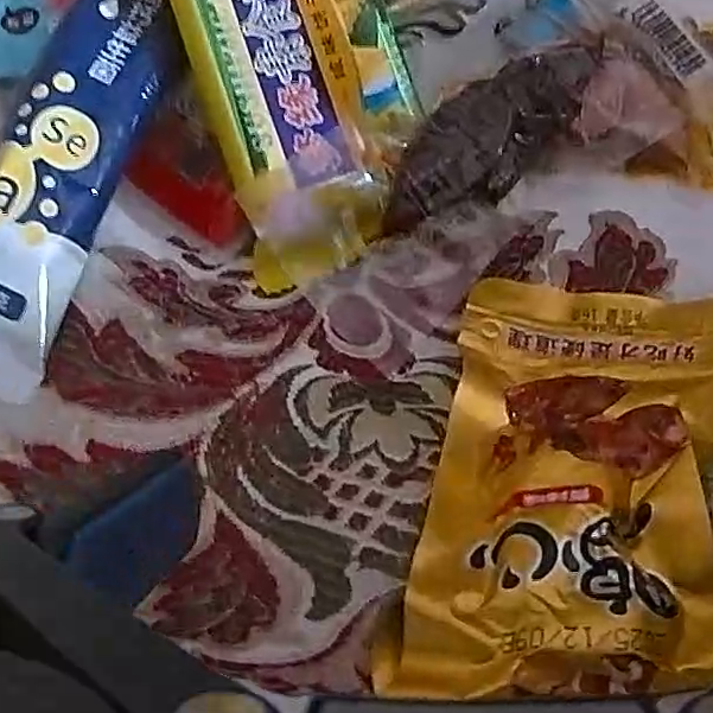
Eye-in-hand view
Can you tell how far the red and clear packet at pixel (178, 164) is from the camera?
0.221 metres
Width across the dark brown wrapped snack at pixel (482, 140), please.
0.027 metres
